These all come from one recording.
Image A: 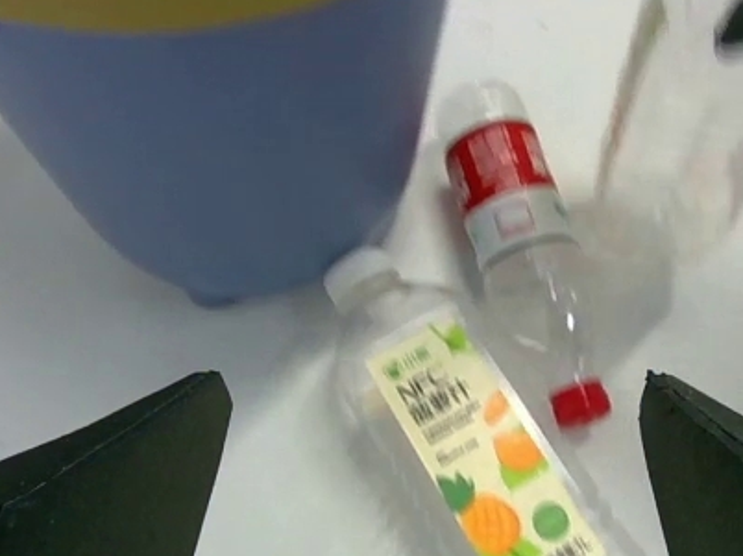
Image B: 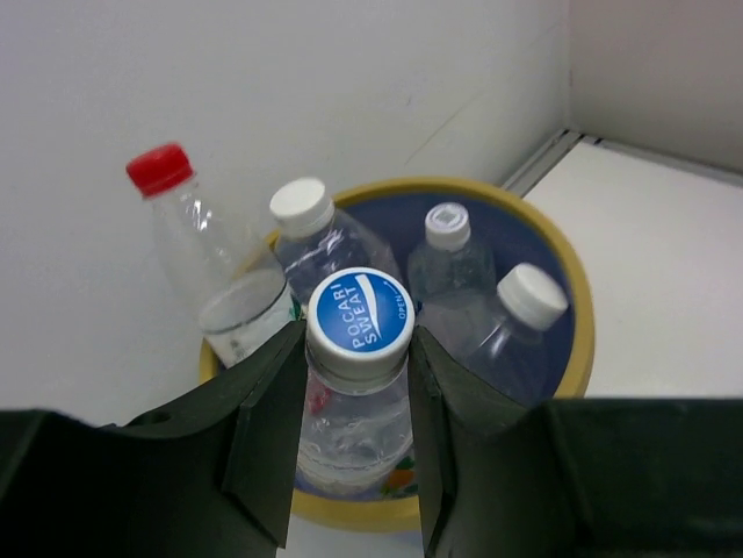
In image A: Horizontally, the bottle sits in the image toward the right.
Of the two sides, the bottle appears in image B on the left.
